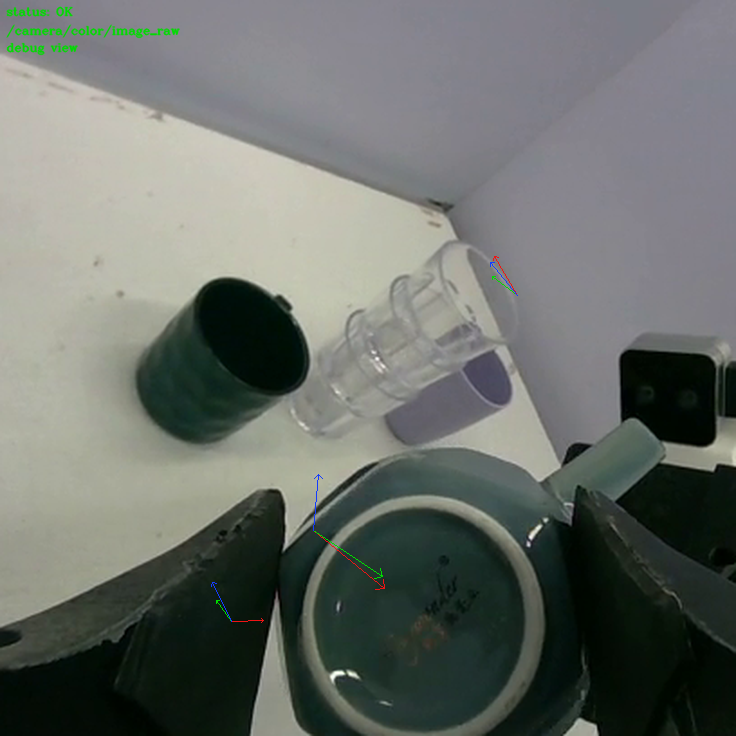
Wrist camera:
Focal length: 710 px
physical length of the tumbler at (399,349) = 20.0 cm
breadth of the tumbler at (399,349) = 7.2 cm
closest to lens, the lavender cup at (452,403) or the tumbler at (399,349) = the tumbler
